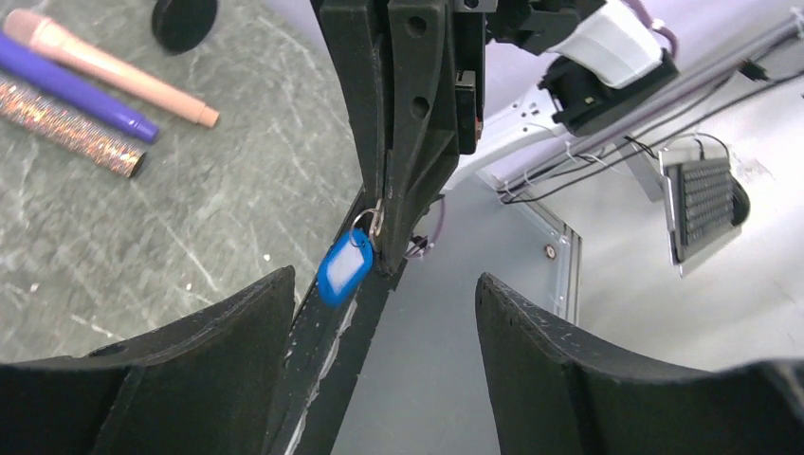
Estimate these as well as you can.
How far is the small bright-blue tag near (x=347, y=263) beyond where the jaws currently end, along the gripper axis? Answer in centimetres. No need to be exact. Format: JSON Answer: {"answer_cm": 3}
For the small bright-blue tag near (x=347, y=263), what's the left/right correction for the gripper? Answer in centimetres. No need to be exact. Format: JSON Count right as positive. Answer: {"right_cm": -2}
